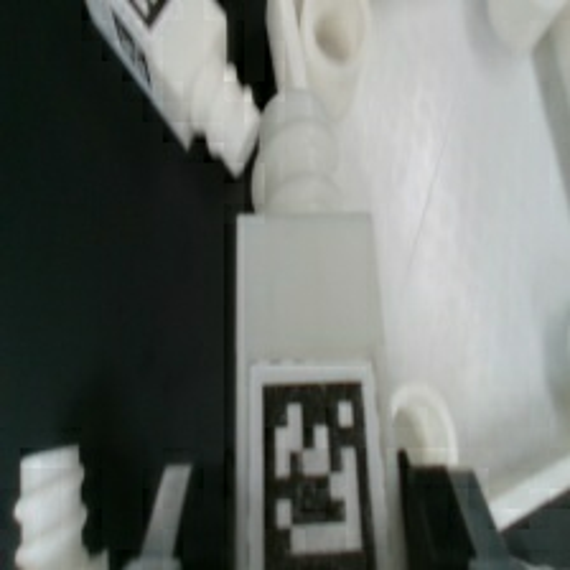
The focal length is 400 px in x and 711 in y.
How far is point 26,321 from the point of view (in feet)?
0.566

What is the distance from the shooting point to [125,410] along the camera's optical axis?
17.4 cm

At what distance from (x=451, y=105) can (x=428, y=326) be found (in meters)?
0.071

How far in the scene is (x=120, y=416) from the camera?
17.3 cm

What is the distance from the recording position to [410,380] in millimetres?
191

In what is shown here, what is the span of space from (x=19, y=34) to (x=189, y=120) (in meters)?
0.089

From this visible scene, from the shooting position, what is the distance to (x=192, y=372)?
18.0cm

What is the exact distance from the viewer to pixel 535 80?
0.737 ft

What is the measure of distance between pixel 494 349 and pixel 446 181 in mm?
53

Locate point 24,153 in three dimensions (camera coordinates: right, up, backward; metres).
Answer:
(-0.120, 0.032, -0.182)

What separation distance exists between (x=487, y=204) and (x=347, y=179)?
7.4cm

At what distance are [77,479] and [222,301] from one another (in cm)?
7.0

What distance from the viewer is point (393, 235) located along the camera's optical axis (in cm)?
20.0

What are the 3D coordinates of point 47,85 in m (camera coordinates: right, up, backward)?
(-0.113, 0.051, -0.188)

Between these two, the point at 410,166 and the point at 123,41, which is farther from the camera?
the point at 410,166

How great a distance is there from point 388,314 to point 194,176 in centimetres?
10.0

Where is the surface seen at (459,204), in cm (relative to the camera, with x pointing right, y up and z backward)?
(8.8, 2.2, -20.7)

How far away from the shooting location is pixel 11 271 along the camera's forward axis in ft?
0.573

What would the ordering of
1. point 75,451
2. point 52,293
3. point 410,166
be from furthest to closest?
point 410,166 > point 52,293 > point 75,451

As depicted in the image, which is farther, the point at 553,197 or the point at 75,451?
the point at 553,197

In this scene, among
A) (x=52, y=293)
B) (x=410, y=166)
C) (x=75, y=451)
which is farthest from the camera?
(x=410, y=166)

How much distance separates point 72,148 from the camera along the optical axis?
0.186 m

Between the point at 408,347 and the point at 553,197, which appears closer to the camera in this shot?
the point at 408,347
